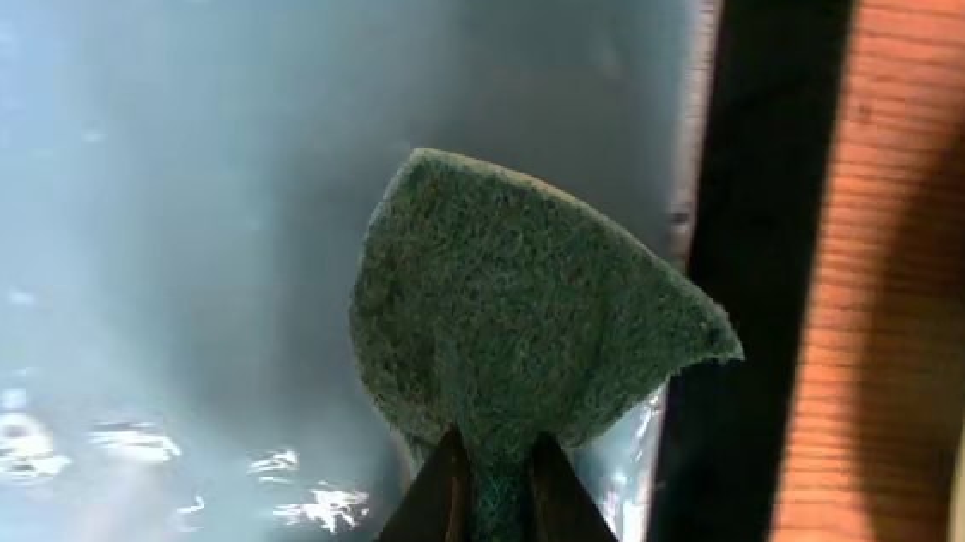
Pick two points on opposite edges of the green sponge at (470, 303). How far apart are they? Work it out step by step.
True size ~ 5.0 cm
Edge pixels: (377, 208), (598, 435)
Apparent size = sqrt((598 - 377)**2 + (435 - 208)**2) = 317 px
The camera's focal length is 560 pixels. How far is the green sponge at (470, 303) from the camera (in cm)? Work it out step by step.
Depth = focal length * true size / apparent size = 560 * 5.0 / 317 = 8.8 cm
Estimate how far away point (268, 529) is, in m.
0.116
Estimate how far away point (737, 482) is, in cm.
12.7
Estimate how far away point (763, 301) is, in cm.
12.6
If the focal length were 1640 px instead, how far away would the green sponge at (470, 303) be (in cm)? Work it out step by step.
Depth = focal length * true size / apparent size = 1640 * 5.0 / 317 = 25.9 cm
